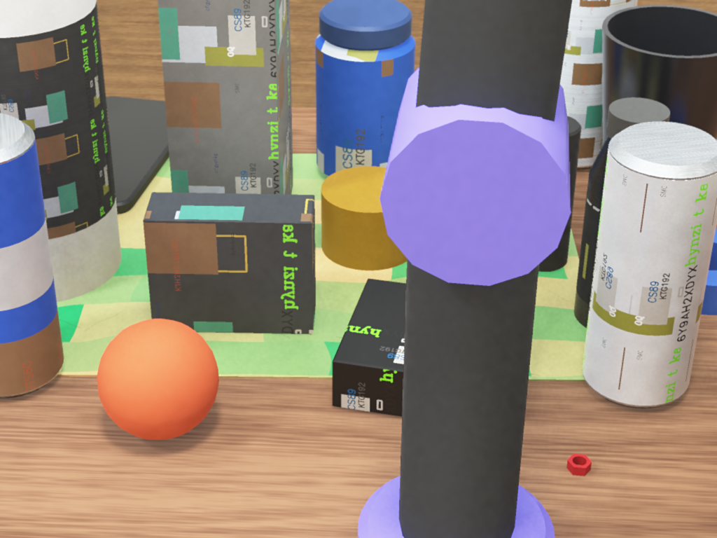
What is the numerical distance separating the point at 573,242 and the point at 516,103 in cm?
38.7

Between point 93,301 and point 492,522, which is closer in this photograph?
point 492,522

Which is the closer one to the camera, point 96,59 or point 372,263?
point 96,59

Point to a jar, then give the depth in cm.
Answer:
(360,80), 80.8 cm

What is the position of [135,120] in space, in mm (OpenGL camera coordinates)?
(-152, 101, -915)

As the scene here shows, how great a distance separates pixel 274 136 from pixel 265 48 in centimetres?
5.2

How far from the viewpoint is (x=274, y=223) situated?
67.8cm

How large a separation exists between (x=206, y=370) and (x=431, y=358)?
0.172 m

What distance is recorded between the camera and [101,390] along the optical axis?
0.618 meters

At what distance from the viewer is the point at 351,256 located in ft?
2.513

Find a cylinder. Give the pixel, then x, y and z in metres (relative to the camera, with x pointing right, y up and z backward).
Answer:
[356, 221], at (-0.001, 0.027, -0.753)

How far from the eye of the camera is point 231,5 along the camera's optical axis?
0.698m

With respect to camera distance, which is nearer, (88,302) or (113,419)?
(113,419)

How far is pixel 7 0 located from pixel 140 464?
23.0 centimetres

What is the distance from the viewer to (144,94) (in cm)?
271.9

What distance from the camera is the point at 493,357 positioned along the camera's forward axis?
47.3 centimetres

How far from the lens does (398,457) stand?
0.631 m

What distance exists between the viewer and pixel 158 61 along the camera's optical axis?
2.861 m

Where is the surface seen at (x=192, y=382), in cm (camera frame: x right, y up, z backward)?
(-7.6, -5.1, -61.2)
